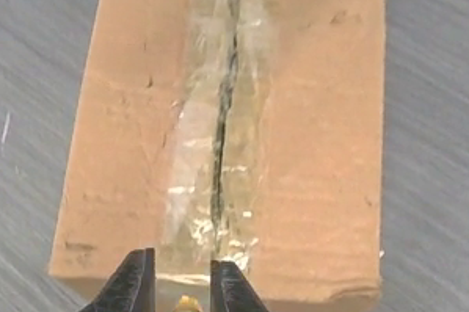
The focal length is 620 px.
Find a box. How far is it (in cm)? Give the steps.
Pixel: (228, 137)
Edges: (81, 92), (381, 99)
Span in pixels = sqrt((381 - 81)^2 + (99 - 92)^2) = 300 px
True span ≈ 16.0 cm
Distance from the camera = focal length * true span / span in pixels = 620 * 16.0 / 300 = 33.1 cm
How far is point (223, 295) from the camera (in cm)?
11.6
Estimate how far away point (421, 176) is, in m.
0.41
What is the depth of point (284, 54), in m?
0.33
